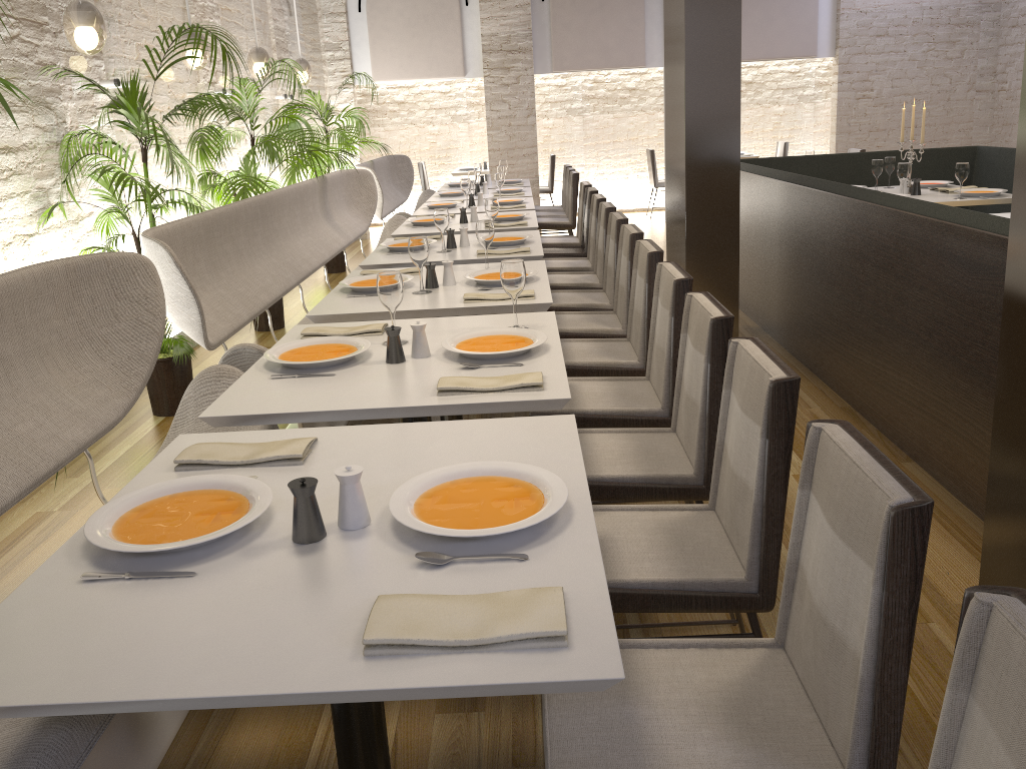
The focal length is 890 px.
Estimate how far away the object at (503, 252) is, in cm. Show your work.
Endpoints: (476, 253), (530, 250)
Real span ~ 28.2 cm
Span in pixels = sqrt((530 - 476)**2 + (253 - 250)**2) = 54 px
Depth = focal length * real span / span in pixels = 890 * 28.2 / 54 = 464.8 cm
